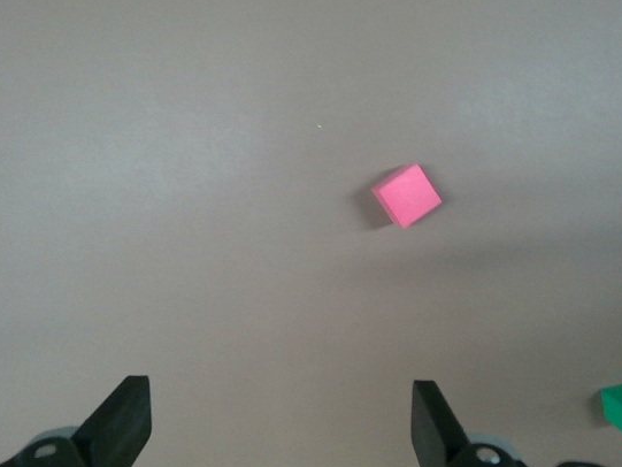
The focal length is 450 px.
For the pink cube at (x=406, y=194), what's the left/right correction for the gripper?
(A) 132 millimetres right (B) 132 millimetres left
A

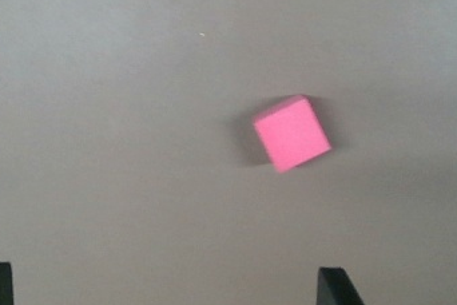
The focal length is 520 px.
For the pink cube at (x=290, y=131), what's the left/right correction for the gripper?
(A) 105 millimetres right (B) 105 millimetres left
A

